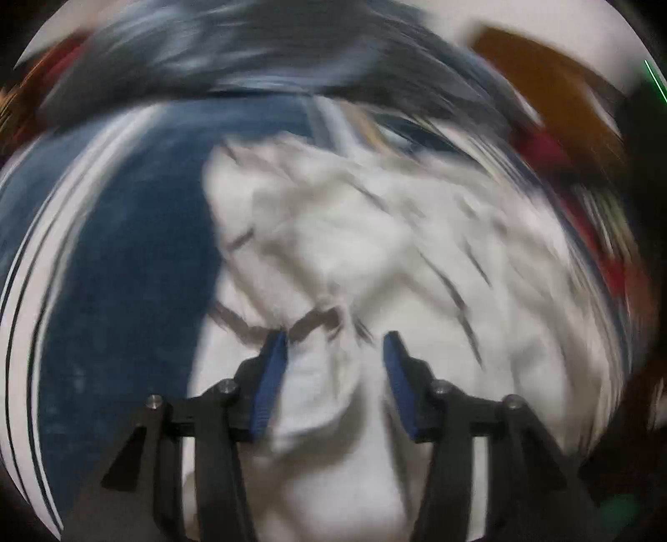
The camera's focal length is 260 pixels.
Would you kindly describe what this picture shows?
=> A blurry view of two dark gripper fingers in front of crumpled white fabric with dark marks, lying on a blue and white striped surface, with a grey item behind it.
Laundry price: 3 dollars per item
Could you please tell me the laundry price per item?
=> The laundry price is 3 dollars per item.
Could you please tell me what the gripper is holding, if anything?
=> Nothing clearly held
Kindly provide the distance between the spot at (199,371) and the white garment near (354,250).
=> ~125 mm
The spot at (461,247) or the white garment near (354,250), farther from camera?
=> the spot at (461,247)
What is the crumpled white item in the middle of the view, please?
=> A piece of white fabric
